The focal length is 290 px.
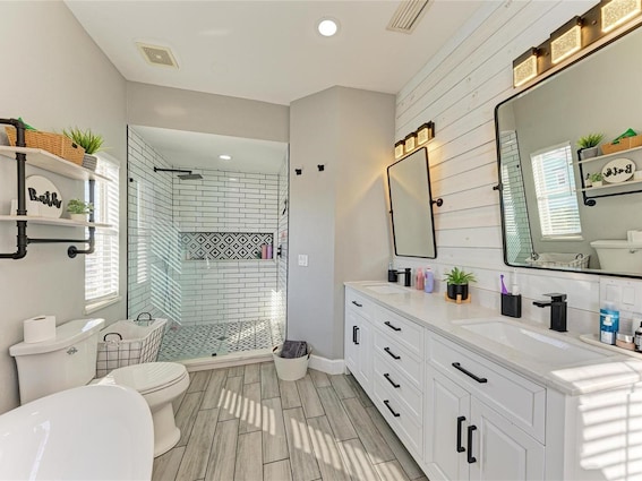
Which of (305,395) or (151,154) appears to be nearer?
(305,395)

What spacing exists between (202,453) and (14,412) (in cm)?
101

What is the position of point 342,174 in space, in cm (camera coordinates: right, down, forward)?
(22, -65, 281)

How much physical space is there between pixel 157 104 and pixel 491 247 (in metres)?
3.21

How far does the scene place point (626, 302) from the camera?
1.12m

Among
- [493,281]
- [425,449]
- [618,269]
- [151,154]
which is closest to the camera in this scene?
[618,269]

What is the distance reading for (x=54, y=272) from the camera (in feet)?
5.98

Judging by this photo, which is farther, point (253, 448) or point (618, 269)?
point (253, 448)

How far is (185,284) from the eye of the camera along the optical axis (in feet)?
13.4

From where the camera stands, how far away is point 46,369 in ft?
4.91

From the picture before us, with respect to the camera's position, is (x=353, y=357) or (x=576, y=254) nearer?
(x=576, y=254)

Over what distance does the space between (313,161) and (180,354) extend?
247 centimetres

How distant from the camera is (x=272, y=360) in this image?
3122 mm

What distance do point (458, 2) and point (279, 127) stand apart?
1.93 m

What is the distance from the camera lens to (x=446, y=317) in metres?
1.54

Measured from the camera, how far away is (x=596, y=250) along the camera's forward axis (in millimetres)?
1223

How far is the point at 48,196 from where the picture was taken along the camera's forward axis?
5.53 ft

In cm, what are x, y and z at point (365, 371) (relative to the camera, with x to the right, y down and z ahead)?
(36, 105, 229)

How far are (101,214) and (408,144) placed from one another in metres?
2.75

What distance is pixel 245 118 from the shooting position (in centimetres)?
309

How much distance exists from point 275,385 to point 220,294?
2164 millimetres

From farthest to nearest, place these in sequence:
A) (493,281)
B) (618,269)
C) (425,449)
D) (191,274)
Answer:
1. (191,274)
2. (493,281)
3. (425,449)
4. (618,269)

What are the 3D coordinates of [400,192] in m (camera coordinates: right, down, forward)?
(0.75, -0.45, 2.69)
